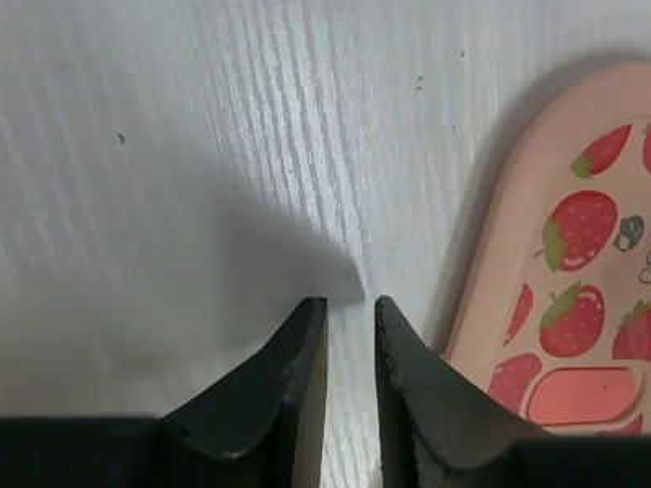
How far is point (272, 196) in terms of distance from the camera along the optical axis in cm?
13.5

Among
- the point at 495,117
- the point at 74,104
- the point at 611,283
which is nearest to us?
the point at 74,104

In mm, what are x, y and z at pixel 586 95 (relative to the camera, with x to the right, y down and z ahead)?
(62, -35, 148)

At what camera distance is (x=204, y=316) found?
13.9cm

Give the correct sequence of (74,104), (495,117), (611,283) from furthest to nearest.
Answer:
(611,283), (495,117), (74,104)

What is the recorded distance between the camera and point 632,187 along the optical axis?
159 millimetres

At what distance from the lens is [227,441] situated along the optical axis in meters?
0.07

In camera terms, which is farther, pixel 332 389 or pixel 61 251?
pixel 332 389

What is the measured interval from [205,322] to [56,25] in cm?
6.6

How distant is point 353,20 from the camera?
0.13 meters

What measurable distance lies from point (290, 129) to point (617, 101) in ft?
0.26

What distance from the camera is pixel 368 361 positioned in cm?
16.0

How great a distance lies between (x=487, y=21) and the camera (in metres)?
0.14

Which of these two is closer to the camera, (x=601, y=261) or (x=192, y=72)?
(x=192, y=72)

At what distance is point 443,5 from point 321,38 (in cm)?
2.8

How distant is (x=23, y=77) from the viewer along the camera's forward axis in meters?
0.11

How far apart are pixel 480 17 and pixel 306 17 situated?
4.0 centimetres

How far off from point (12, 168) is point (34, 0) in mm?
30

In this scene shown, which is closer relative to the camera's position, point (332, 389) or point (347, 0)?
point (347, 0)

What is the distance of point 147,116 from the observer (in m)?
0.12

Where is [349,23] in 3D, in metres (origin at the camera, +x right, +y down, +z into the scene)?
(0.005, -0.044, 0.127)

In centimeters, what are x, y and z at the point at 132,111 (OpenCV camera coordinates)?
(-3.6, -2.5, 11.9)

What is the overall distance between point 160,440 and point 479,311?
0.13m
